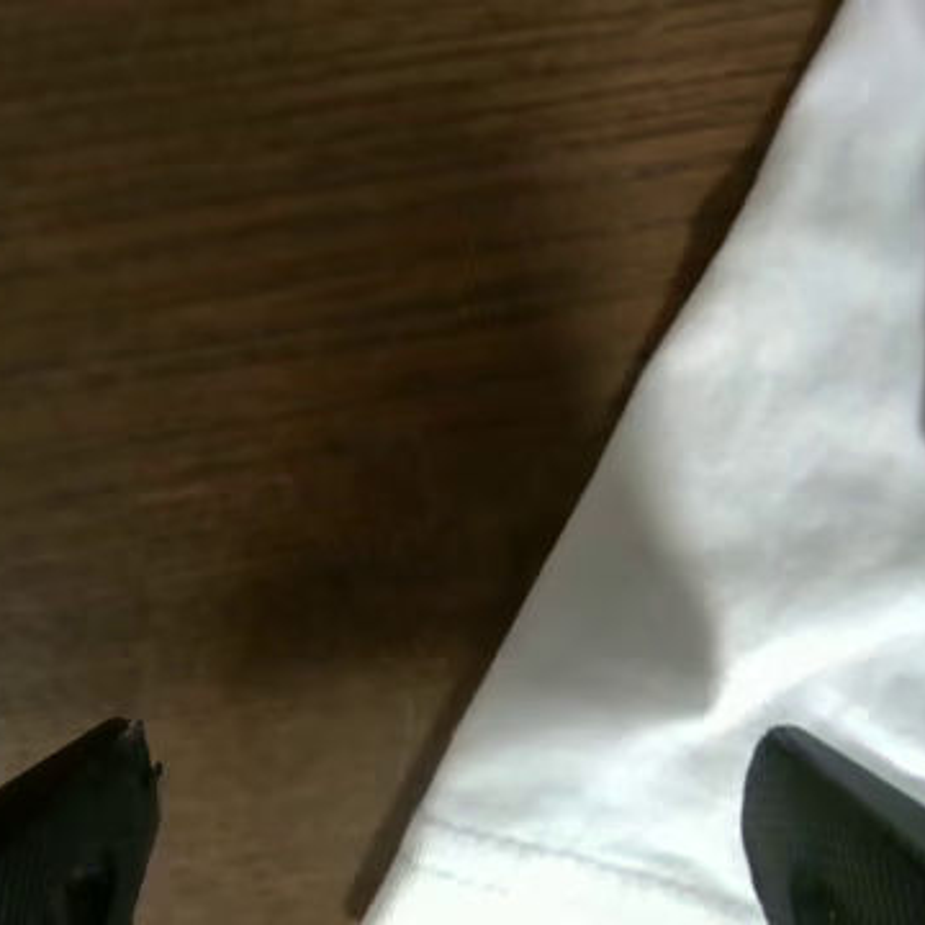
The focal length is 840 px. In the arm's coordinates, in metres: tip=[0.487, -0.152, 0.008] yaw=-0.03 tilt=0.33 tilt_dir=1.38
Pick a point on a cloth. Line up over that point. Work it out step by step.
Cloth: at (792, 581)
Where the gripper would land: (442, 714)
Error right in the picture ≈ 0.044 m
Error up in the picture ≈ 0.018 m
Picture right, in the arm's axes = (cos(yaw), sin(yaw)) = (cos(-0.03), sin(-0.03)) = (1.000, -0.030)
Picture up, in the arm's axes = (-sin(yaw), cos(yaw)) = (0.030, 1.000)
Move = error right · picture right + error up · picture up = 0.044 · (1.000, -0.030) + 0.018 · (0.030, 1.000) = (0.045, 0.017) m
Goal = tip + move = (0.487, -0.152) + (0.045, 0.017) = (0.532, -0.135) m
Distance to move = √(0.045² + 0.017²) = 0.048 m
Lined up before the move (within 0.02 m)? 0.048 ≥ 0.02, so no
